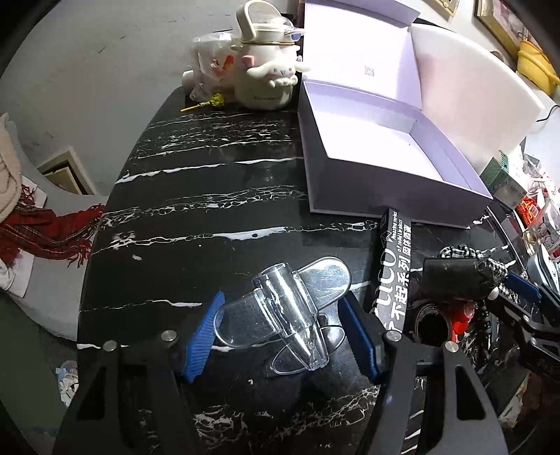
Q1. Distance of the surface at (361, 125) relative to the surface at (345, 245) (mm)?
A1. 242

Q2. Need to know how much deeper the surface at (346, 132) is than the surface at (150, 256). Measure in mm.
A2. 126

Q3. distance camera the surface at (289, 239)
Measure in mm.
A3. 171

